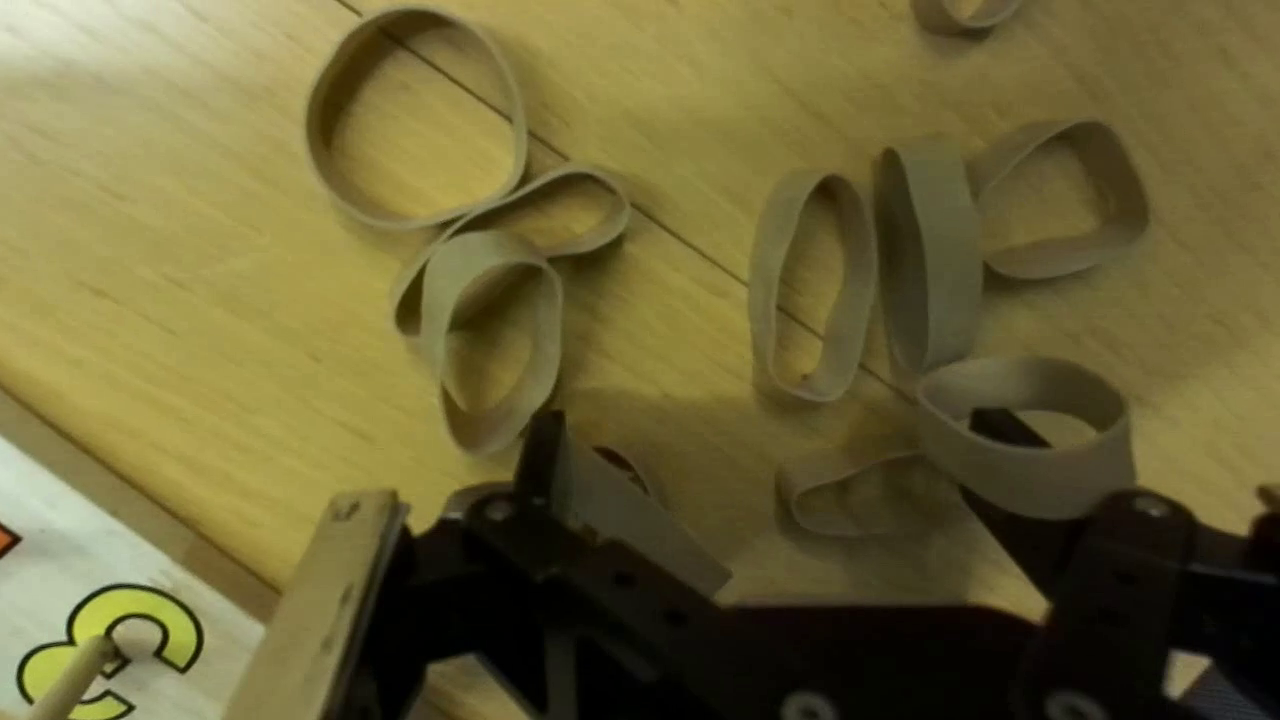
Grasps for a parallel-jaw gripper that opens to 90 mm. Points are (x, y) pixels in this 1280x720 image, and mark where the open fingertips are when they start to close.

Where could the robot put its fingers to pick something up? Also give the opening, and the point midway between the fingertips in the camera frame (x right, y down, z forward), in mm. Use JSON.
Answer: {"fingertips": [[693, 288], [1013, 244]], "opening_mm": 79, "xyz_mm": [51, -22, 170]}

